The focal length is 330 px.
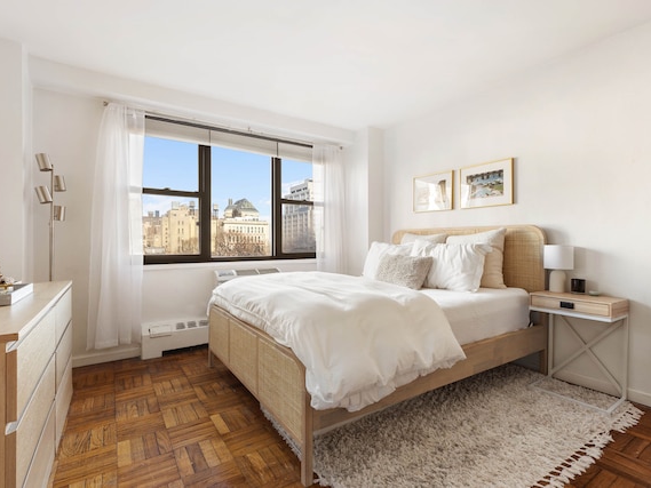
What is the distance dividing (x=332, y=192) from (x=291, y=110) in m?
1.14

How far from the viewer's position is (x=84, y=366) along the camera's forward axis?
2.89 metres

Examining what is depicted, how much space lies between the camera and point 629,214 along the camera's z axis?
230 centimetres

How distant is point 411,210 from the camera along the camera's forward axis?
3929 millimetres

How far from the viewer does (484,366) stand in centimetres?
223

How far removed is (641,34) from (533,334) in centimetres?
220

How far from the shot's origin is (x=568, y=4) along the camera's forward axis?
6.65 ft

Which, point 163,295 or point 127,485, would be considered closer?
point 127,485

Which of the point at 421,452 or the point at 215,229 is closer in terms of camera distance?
the point at 421,452

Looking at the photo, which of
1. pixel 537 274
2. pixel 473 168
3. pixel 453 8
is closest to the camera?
pixel 453 8

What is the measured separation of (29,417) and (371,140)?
12.9 ft

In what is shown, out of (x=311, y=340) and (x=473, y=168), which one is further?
(x=473, y=168)

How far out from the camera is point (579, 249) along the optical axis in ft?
8.38

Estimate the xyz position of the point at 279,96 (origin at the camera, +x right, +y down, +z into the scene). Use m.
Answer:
(-0.46, -1.46, 3.30)

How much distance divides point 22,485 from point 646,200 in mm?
3512

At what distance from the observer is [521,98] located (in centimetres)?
290

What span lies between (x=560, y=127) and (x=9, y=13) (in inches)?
155

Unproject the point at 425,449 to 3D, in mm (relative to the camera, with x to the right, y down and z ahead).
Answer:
(507, 1050, 1697)

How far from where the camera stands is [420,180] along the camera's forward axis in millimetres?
3795

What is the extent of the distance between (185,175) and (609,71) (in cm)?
379

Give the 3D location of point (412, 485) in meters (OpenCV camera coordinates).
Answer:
(0.38, 1.05, 1.45)

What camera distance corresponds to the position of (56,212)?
2.64 meters

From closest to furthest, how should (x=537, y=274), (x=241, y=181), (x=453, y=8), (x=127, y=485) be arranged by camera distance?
(x=127, y=485) → (x=453, y=8) → (x=537, y=274) → (x=241, y=181)
